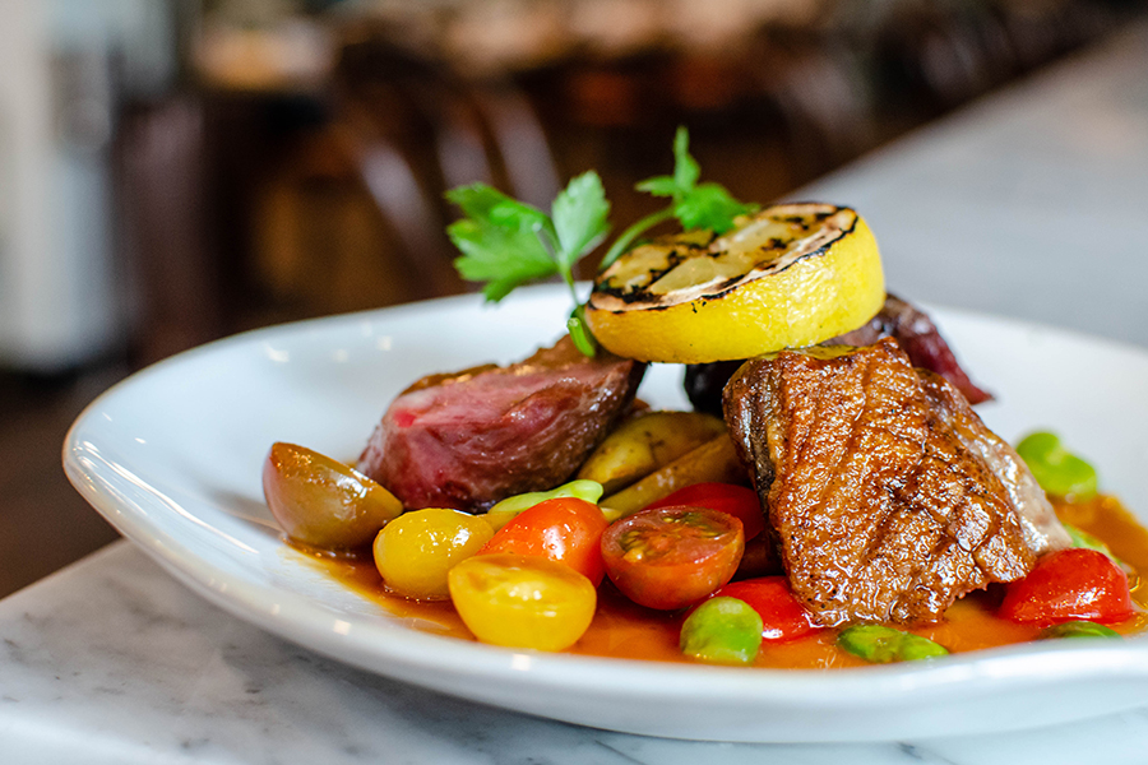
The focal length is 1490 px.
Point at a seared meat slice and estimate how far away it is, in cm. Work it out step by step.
Pixel: (878, 483)
Edges: (745, 364), (987, 583)
Apparent span = sqrt((987 - 745)**2 + (583 - 364)**2) = 326 px
True span ~ 6.3 cm
Depth = focal length * true span / apparent span = 1490 * 6.3 / 326 = 28.8 cm
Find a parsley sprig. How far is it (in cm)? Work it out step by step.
Pixel: (574, 230)
Edges: (454, 260), (753, 207)
Apparent span = sqrt((753 - 454)**2 + (260 - 207)**2) = 304 px
True span ~ 7.0 cm
Depth = focal length * true span / apparent span = 1490 * 7.0 / 304 = 34.3 cm
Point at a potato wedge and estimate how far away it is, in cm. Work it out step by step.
Pixel: (680, 477)
Edges: (602, 510), (736, 453)
Apparent span = sqrt((736 - 602)**2 + (510 - 453)**2) = 146 px
True span ~ 3.1 cm
Depth = focal length * true span / apparent span = 1490 * 3.1 / 146 = 31.6 cm
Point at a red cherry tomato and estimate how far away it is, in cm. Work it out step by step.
Pixel: (672, 555)
Edges: (606, 564), (744, 543)
Apparent span = sqrt((744 - 606)**2 + (564 - 543)**2) = 140 px
True span ~ 2.6 cm
Depth = focal length * true span / apparent span = 1490 * 2.6 / 140 = 27.7 cm
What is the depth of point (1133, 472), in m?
0.373
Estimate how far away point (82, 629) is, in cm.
27.4
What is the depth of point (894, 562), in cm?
28.0
